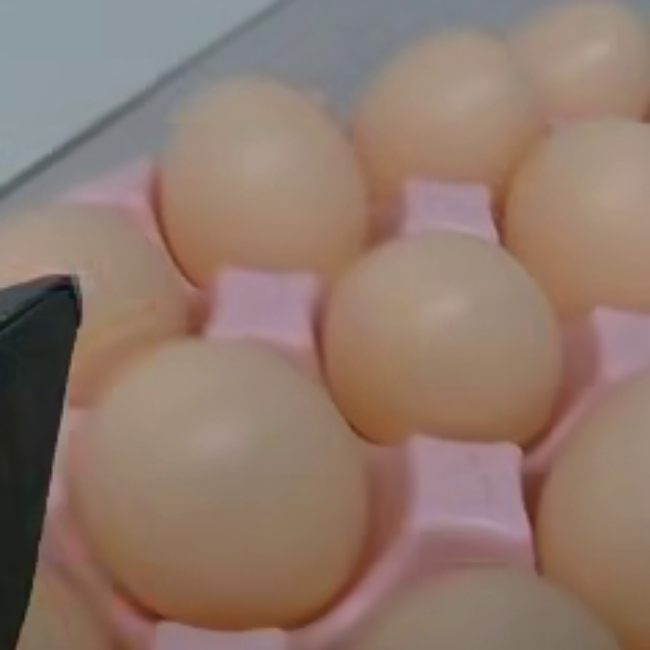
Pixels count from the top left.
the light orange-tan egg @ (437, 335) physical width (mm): 38
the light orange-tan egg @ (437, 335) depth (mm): 164
